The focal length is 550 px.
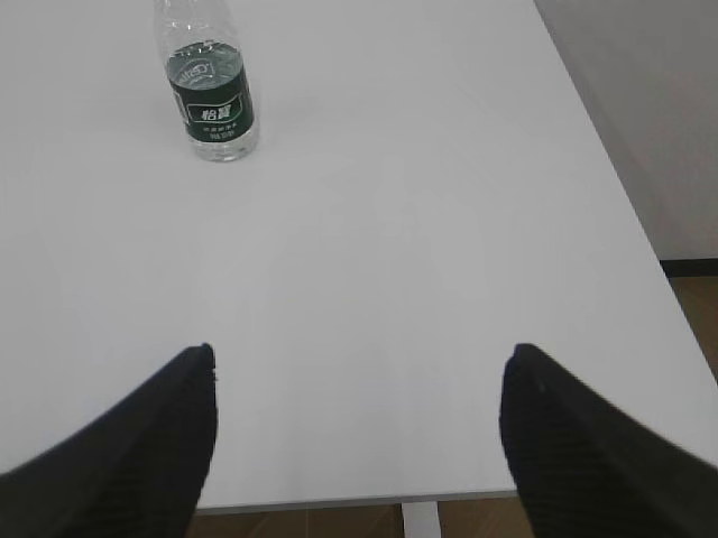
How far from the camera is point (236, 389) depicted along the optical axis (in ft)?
1.154

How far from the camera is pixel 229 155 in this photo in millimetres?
466

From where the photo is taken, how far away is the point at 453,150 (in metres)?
0.492

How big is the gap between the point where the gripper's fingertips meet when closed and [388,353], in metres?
0.254

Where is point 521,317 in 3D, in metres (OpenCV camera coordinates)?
(0.113, 0.049, 0.390)

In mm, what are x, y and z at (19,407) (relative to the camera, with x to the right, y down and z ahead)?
(-209, 97, 339)

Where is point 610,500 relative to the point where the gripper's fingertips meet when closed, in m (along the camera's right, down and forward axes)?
(0.034, 0.007, -0.049)

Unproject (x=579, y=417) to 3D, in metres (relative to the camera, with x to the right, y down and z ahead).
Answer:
(0.033, 0.026, 0.085)

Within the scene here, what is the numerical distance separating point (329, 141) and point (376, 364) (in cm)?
22.0

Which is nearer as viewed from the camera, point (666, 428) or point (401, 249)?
point (666, 428)

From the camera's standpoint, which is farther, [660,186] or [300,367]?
[660,186]

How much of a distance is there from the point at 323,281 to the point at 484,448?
0.157 metres

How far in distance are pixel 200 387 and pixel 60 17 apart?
622mm

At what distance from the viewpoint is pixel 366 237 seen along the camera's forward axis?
0.430m

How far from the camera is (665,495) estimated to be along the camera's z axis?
65 millimetres

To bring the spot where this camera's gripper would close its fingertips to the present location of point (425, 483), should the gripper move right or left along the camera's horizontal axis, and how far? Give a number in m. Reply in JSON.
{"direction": "right", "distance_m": 0.038}

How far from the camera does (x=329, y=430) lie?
338mm

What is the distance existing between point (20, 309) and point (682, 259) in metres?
1.360

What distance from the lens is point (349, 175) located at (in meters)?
0.470

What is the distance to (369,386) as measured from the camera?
35.6 cm

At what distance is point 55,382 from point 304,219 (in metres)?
0.203

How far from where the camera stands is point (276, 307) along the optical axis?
38.9 centimetres

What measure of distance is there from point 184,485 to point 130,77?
1.699 ft

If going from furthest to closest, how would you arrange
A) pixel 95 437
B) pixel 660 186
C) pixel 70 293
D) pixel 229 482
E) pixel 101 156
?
pixel 660 186 → pixel 101 156 → pixel 70 293 → pixel 229 482 → pixel 95 437

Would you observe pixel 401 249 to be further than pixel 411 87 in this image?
No

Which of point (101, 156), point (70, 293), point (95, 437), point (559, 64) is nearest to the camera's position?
point (95, 437)

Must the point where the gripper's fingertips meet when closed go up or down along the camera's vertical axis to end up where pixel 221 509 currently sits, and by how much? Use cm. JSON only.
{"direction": "down", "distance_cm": 12.2}
